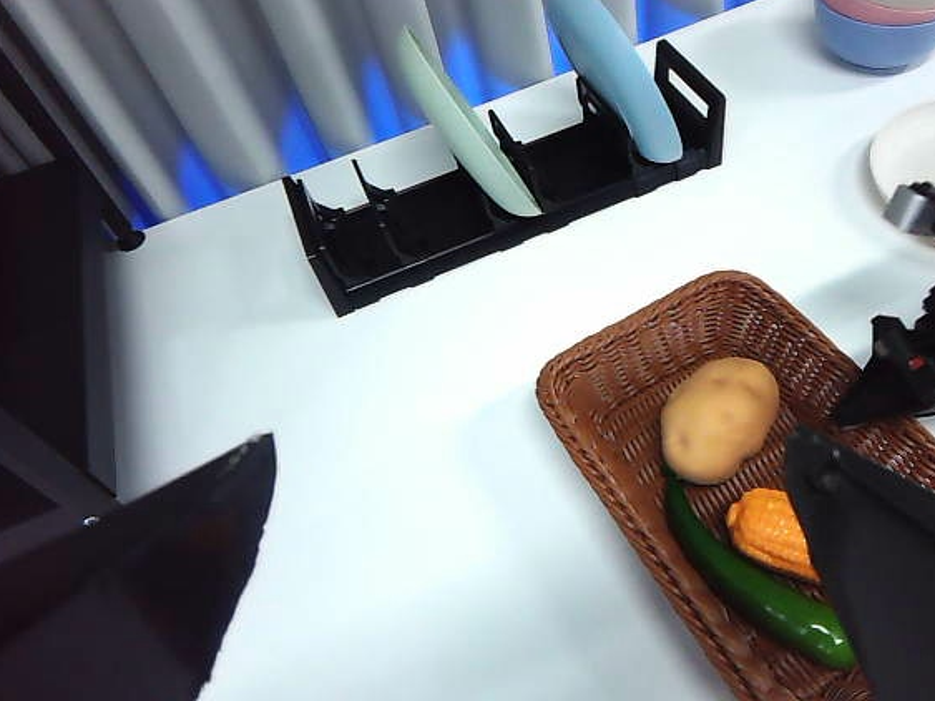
Sliding the potato over to the corn would move it in the image in this vertical direction: down.
The gripper lines up with the potato by moving to the right.
From the jaws, the corn is off to the right as seen in the photo.
